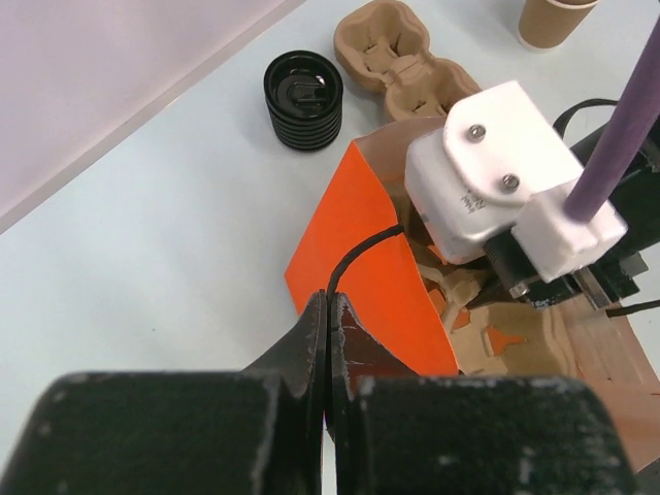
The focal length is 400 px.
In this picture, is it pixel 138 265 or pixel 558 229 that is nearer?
pixel 558 229

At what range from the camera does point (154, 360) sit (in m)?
0.483

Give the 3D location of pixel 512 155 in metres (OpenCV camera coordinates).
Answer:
(0.056, -0.030, 0.127)

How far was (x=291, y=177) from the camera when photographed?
1.714ft

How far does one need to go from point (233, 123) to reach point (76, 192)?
230mm

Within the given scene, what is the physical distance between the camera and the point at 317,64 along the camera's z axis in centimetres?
46.3

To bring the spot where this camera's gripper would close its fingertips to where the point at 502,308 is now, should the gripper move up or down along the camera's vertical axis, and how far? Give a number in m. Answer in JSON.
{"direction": "down", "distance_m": 0.022}

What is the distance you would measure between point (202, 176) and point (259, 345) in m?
0.233

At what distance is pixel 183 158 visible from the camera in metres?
0.538

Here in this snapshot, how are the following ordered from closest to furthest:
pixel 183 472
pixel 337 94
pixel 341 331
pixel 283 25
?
1. pixel 183 472
2. pixel 341 331
3. pixel 337 94
4. pixel 283 25

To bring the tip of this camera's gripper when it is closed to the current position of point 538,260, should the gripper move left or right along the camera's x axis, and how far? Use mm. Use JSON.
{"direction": "right", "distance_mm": 62}

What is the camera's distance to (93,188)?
0.536 meters

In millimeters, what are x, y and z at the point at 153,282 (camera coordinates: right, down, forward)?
(-226, 39, 504)

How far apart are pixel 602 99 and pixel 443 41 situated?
0.716ft

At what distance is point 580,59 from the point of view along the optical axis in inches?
21.12

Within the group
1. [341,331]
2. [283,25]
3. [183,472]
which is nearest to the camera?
[183,472]

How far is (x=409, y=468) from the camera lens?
3.0 centimetres

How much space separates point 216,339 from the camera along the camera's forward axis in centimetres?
48.4

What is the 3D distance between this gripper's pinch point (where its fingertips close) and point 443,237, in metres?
0.048

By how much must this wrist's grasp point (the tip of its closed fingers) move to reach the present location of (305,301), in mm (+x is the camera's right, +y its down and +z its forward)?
(-28, 37, 284)

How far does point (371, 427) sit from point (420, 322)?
0.640 feet

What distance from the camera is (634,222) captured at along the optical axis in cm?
16.1

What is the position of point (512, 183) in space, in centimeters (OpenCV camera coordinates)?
(5.5, -2.1, 12.4)

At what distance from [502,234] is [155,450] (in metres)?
0.121

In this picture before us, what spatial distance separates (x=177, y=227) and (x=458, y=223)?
45.3 centimetres

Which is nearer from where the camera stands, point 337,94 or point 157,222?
point 337,94
